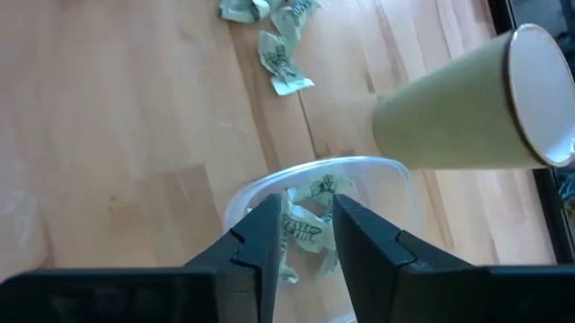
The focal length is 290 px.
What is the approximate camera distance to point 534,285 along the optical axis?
0.117 feet

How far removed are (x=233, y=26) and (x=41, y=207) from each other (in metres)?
0.16

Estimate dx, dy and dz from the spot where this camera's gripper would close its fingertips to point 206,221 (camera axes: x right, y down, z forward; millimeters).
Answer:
(-62, 21, 80)

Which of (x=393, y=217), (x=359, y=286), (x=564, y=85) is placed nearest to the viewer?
(x=359, y=286)

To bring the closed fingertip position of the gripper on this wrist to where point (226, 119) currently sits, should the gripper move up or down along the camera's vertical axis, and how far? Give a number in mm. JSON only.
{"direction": "up", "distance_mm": 46}

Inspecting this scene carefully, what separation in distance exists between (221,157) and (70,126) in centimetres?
8.6

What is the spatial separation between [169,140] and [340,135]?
5.45 inches

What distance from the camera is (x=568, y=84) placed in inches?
8.17

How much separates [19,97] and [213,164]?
0.11m

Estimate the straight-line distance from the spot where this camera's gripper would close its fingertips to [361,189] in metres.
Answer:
0.16

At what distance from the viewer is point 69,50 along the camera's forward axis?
6.45 inches

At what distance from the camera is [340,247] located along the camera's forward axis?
0.10 meters

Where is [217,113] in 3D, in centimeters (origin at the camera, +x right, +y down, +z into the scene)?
(-4.6, -3.2, 20.2)

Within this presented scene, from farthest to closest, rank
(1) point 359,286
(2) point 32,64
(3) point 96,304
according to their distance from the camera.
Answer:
(2) point 32,64 → (1) point 359,286 → (3) point 96,304

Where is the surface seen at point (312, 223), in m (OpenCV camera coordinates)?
(0.019, 0.044, 0.203)

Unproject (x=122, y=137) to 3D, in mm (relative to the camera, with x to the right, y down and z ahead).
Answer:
(-96, -13, 172)

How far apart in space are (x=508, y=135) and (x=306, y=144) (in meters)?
0.13

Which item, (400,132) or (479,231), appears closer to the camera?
(400,132)

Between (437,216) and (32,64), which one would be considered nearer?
(32,64)

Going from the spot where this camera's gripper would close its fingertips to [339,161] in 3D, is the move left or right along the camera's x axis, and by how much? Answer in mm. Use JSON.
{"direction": "right", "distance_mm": 25}

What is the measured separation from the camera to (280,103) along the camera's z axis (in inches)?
8.91

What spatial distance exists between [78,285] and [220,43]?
0.20 metres

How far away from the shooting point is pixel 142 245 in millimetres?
170

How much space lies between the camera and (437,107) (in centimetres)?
21.2

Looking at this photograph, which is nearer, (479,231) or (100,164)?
(100,164)

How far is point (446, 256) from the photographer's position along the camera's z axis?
6.4 centimetres

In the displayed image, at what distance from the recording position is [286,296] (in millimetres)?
209
